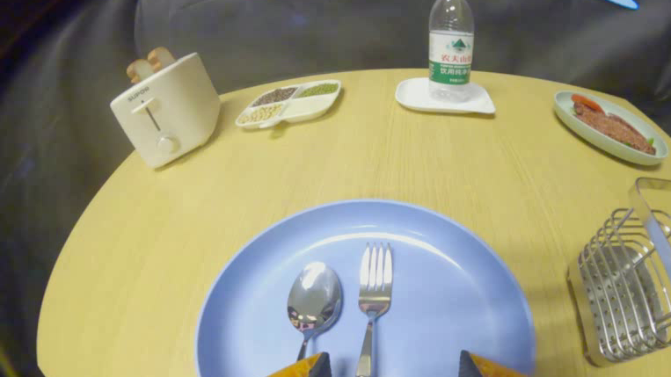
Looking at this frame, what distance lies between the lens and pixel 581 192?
214 mm

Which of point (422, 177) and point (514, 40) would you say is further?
point (514, 40)

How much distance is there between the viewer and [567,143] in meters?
0.286

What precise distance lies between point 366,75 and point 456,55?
230mm

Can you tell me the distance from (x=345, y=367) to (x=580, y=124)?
0.414m

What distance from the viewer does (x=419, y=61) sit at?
60.4 centimetres

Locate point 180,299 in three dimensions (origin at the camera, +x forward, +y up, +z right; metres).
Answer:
(0.208, -0.097, -0.140)

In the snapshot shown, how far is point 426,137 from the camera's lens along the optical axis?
0.320 metres

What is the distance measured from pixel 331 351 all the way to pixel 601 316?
0.562 feet

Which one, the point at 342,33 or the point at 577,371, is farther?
the point at 342,33

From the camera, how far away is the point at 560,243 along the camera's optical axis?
0.175m

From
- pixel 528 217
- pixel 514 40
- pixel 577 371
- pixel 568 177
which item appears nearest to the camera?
pixel 577 371

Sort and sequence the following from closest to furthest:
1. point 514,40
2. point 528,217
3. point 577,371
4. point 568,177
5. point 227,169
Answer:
point 577,371, point 528,217, point 568,177, point 227,169, point 514,40

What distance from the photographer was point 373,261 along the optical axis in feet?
0.617

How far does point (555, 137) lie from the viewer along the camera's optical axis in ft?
0.979

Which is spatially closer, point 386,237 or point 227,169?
point 386,237

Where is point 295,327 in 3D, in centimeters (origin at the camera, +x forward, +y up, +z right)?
(15.9, -9.6, -2.9)

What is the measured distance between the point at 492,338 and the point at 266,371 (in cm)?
14.0

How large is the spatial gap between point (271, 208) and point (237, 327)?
13.0cm

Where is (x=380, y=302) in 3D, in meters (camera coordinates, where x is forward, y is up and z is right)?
(0.163, -0.080, 0.026)

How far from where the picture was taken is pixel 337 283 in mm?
178

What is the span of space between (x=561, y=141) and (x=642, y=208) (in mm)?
269

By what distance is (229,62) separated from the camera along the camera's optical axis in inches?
27.20
